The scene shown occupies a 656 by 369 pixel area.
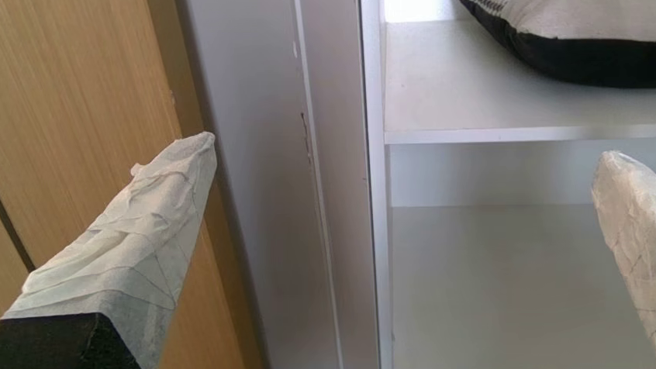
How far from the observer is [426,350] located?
0.79m

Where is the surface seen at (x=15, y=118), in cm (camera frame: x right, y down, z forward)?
(-20.1, -4.2, 33.7)

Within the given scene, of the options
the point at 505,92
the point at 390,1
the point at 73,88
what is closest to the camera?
the point at 73,88

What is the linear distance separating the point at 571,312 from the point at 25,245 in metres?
0.79

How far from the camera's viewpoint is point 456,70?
0.69 m

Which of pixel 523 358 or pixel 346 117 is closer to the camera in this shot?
pixel 346 117

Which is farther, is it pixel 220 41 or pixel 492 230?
pixel 492 230

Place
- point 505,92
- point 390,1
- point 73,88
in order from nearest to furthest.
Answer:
point 73,88
point 505,92
point 390,1

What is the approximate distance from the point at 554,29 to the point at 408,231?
1.898ft

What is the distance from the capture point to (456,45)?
0.77m

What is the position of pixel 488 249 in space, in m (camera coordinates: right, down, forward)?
(0.315, 0.126, 0.971)

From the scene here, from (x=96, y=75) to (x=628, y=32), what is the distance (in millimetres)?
523

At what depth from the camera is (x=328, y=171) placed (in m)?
0.47

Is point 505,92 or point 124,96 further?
point 505,92

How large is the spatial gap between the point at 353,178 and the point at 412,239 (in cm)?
57.7

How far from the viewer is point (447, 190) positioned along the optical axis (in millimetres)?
1083

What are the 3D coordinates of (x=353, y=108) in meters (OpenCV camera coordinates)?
(0.023, -0.065, 0.434)

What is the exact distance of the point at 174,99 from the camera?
0.33 m

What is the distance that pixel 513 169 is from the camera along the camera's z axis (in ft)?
3.42

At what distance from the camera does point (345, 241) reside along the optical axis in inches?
20.08

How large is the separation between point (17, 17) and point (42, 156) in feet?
0.31

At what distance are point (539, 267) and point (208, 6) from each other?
2.546 feet

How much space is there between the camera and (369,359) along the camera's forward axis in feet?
1.98
